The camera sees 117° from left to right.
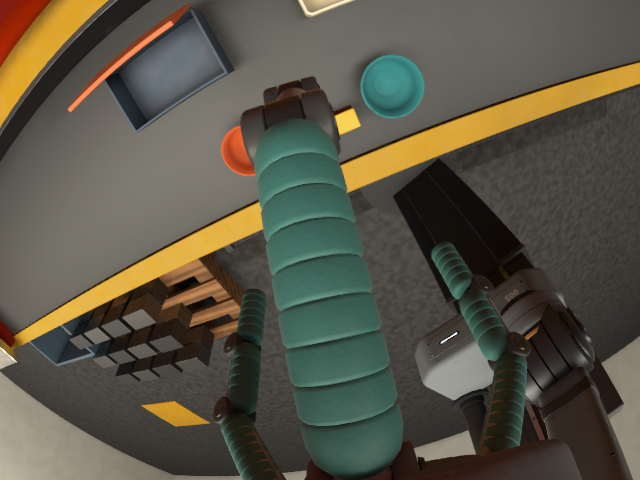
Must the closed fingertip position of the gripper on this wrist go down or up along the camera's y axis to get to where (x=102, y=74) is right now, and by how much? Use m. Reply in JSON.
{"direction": "up", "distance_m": 0.208}

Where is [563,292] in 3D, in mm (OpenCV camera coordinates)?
(2148, 463, 2166)

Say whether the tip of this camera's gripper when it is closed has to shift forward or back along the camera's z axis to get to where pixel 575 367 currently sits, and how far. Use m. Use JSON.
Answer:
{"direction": "forward", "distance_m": 0.068}

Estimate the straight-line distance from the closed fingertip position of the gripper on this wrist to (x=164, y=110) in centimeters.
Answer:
43.9

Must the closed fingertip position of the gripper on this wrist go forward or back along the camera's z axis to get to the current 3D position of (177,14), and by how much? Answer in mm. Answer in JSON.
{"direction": "forward", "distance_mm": 125}

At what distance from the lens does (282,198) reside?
0.048 m

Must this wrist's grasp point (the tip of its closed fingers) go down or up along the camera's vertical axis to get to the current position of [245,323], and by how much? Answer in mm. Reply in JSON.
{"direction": "down", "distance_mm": 55}

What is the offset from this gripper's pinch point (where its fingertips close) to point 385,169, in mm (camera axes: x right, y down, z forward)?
(118, -130, 413)

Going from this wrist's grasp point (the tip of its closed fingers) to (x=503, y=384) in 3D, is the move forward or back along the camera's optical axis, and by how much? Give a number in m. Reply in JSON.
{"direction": "back", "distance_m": 0.073}

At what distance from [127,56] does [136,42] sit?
2.29 inches

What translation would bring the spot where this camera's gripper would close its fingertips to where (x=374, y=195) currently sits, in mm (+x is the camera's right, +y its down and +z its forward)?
(217, -177, 1101)

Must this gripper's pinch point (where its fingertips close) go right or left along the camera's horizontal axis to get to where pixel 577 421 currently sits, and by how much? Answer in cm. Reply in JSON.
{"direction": "right", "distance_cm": 23.6}

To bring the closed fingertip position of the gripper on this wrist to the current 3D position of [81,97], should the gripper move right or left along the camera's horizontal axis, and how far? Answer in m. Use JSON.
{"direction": "left", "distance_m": 0.333}

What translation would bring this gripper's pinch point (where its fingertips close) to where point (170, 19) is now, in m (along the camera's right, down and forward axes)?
(-0.190, -0.260, 0.109)

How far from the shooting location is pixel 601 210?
66.44 inches

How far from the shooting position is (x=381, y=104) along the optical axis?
1.685 feet

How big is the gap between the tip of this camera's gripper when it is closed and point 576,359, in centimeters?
30.9

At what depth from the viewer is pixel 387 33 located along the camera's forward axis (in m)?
0.454

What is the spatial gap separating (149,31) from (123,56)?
82mm

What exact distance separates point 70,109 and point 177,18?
19.7 centimetres
